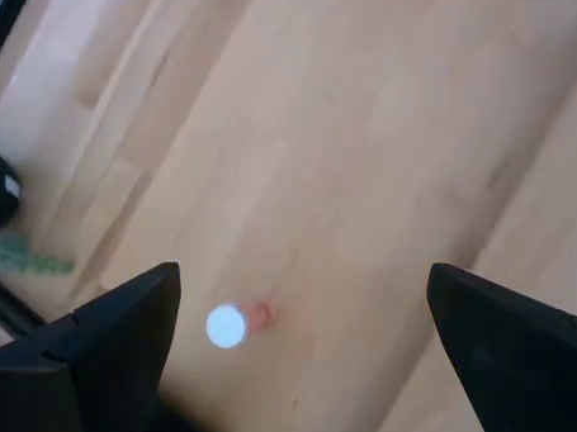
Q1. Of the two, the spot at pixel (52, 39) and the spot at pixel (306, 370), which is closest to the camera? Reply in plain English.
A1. The spot at pixel (52, 39) and the spot at pixel (306, 370) differ in depth, and the closer of them is the spot at pixel (306, 370).

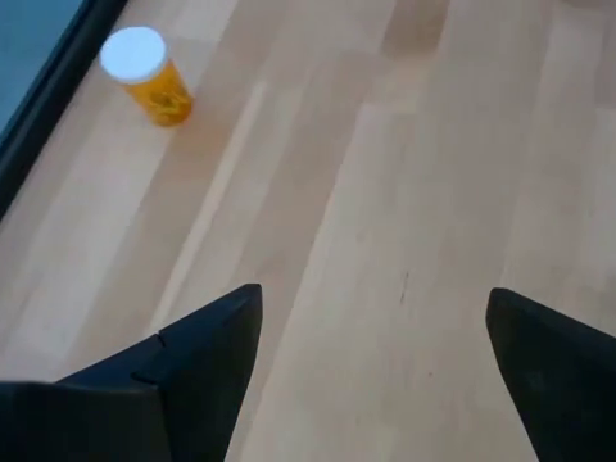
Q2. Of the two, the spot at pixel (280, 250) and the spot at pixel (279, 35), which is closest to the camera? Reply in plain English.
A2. The spot at pixel (280, 250) and the spot at pixel (279, 35) differ in depth, and the closer of them is the spot at pixel (280, 250).

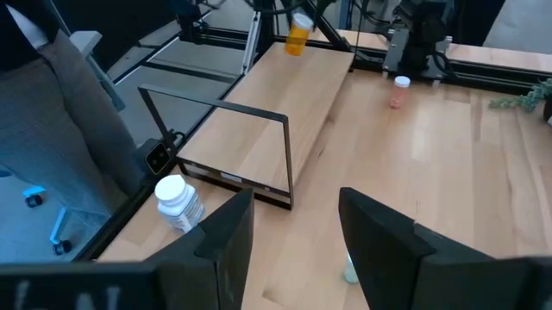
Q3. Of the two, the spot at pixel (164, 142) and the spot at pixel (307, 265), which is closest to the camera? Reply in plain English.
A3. The spot at pixel (164, 142) and the spot at pixel (307, 265) differ in depth, and the closer of them is the spot at pixel (307, 265).

